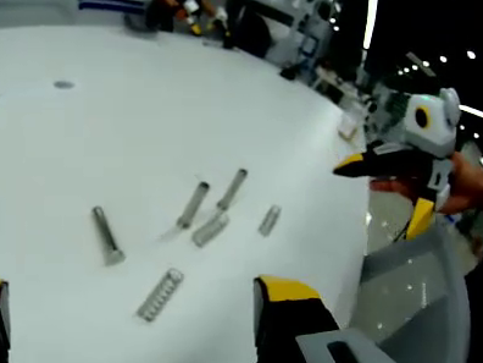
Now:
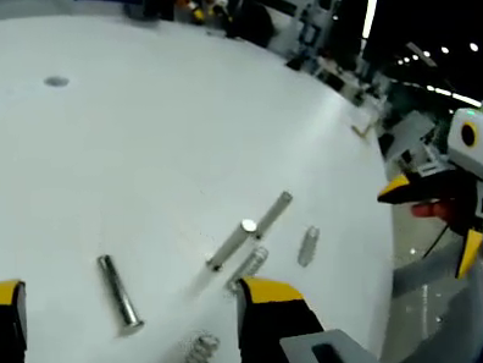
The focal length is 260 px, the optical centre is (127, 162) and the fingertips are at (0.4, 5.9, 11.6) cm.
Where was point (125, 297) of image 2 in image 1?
[112, 233]
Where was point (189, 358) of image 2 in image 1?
[159, 288]
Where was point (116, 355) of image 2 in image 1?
[101, 279]
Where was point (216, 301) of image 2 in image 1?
[183, 248]
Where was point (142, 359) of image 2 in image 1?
[121, 283]
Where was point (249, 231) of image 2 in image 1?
[214, 201]
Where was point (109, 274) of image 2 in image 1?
[101, 219]
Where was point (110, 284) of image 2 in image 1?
[101, 226]
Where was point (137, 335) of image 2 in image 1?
[118, 266]
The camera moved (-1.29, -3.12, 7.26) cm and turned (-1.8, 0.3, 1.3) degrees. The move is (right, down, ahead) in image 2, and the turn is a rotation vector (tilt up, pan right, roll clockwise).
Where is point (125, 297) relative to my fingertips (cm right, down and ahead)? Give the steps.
In image 1: (112, 233)
Lens distortion: too large to triangulate
Depth ≈ 15.7 cm
Right of the camera ≈ -0.2 cm
Down from the camera ≈ 9.0 cm
From the fingertips = (right, down, depth) - fingertips = (-0.2, 9.0, 15.7) - (0.4, 5.9, 11.6) = (-0.6, 3.1, 4.1) cm
Between the fingers? no
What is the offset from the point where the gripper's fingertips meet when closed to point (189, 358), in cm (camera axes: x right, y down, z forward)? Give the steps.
In image 1: (159, 288)
Lens distortion: too large to triangulate
Depth ≈ 12.8 cm
Right of the camera ≈ 4.0 cm
Down from the camera ≈ 12.5 cm
From the fingertips = (right, down, depth) - fingertips = (4.0, 12.5, 12.8) - (0.4, 5.9, 11.6) = (3.6, 6.6, 1.2) cm
Between the fingers? no
